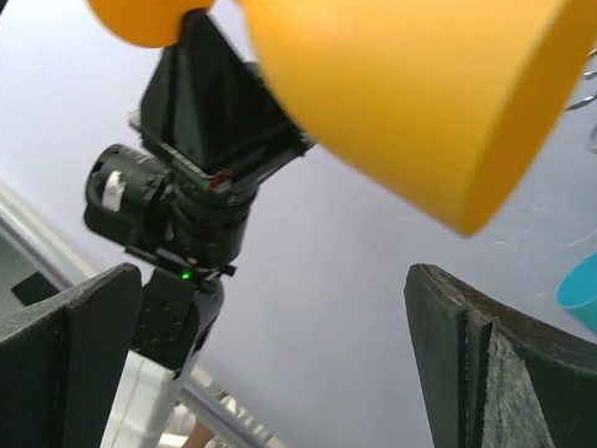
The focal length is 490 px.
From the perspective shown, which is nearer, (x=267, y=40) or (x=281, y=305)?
(x=267, y=40)

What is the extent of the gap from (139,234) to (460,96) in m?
0.287

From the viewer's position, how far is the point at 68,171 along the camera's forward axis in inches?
29.78

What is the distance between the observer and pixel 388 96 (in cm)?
12.6

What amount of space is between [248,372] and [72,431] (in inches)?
26.38

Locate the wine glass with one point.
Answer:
(433, 65)

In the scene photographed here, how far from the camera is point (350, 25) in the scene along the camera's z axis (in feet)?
0.424

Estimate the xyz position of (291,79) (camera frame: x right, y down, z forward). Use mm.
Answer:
(-2, -45, 149)

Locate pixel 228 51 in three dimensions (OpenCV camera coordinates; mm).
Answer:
(-36, -88, 244)

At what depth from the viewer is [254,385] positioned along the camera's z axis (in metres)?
0.750

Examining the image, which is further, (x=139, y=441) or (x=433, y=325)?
(x=139, y=441)

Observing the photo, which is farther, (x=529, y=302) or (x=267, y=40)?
(x=529, y=302)

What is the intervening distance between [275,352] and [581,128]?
50.1 cm

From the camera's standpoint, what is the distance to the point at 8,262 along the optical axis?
11.596 ft

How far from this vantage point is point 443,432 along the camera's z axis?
11.5cm

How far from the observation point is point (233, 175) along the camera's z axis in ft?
0.909

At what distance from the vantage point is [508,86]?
4.15 inches

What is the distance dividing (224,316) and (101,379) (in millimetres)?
626
